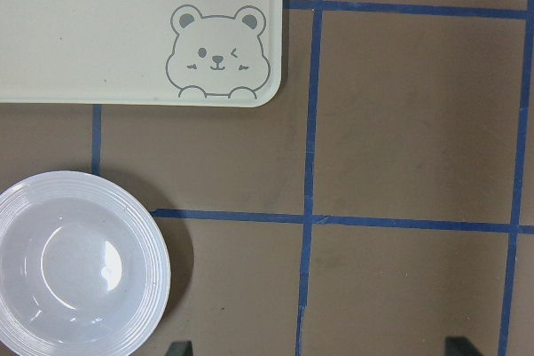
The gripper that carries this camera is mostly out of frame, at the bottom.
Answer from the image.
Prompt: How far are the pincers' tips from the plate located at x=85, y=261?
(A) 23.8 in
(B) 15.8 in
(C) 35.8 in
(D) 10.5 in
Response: (B)

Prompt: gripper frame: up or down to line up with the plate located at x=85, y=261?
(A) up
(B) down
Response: (B)

